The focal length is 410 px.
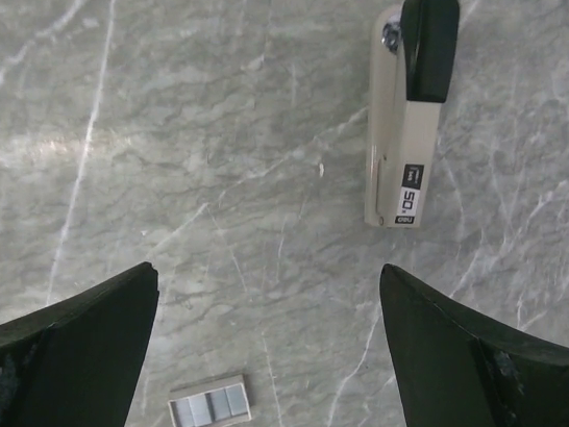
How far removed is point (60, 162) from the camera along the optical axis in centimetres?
26.3

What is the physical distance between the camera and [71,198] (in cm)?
26.6

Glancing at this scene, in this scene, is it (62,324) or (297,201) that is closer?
(62,324)

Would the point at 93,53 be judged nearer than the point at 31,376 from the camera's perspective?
No

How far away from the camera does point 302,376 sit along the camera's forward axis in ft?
1.002

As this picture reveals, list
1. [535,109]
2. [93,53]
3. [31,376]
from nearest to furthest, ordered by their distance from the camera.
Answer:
[31,376]
[93,53]
[535,109]

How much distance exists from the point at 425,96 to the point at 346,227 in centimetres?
10.4

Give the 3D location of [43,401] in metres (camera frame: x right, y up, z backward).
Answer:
(-0.047, -0.037, -0.078)

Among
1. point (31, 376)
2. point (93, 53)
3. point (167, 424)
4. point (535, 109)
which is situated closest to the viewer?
point (31, 376)

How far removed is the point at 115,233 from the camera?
0.894ft

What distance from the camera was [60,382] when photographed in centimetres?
8.5

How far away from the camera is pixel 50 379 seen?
0.081 metres

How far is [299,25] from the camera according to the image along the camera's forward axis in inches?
10.93

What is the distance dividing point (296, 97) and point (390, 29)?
81 mm

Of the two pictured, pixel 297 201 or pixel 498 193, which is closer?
pixel 297 201

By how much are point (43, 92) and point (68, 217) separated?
80 millimetres

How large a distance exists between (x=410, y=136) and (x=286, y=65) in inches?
3.81

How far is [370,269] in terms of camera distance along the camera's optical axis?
30.5 cm

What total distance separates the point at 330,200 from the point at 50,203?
188mm

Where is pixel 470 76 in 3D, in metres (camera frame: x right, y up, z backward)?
(0.136, 0.100, -0.302)

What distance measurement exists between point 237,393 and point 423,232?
0.182 m

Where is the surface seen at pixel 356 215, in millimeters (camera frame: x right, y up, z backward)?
(53, -1, -299)

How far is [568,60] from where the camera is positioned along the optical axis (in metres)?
0.313
